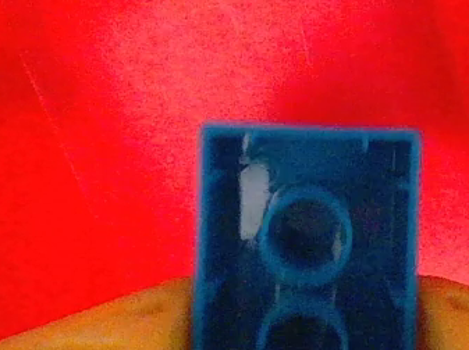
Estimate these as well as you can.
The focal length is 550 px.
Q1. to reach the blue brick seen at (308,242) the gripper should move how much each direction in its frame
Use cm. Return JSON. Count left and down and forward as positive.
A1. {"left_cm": 0.0, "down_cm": -1.5, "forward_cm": -0.1}

